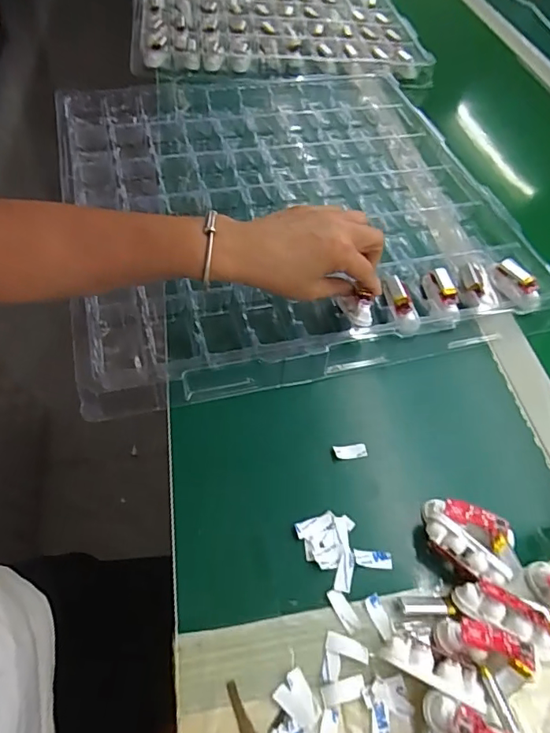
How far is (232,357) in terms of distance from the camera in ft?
1.359

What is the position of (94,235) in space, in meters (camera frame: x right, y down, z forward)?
(-0.130, -0.094, 0.352)

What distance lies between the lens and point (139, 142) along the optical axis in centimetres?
62.4

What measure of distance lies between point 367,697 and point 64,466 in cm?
99.2

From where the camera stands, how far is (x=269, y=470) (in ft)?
1.261

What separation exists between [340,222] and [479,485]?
244 mm

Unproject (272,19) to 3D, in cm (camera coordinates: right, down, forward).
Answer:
(-0.5, -58.1, 80.4)

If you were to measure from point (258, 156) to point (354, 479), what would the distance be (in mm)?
409

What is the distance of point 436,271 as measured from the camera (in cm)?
49.0

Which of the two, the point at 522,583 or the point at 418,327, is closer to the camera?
the point at 522,583

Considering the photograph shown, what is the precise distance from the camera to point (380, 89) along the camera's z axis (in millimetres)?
731

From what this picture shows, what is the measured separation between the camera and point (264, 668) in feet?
1.026

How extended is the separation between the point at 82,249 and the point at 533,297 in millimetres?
417

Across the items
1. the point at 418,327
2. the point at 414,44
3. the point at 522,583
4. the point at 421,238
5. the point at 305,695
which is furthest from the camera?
the point at 414,44

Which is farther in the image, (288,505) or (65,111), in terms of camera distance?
(65,111)

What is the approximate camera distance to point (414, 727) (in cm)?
30.3

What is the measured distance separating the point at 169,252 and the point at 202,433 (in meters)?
0.142

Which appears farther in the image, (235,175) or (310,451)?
(235,175)

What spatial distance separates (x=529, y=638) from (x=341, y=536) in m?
0.126

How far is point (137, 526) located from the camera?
1055 millimetres

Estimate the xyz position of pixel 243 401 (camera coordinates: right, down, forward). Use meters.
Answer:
(-0.026, 0.028, 0.415)

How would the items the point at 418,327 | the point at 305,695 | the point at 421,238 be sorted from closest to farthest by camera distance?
the point at 305,695, the point at 418,327, the point at 421,238

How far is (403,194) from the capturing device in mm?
605
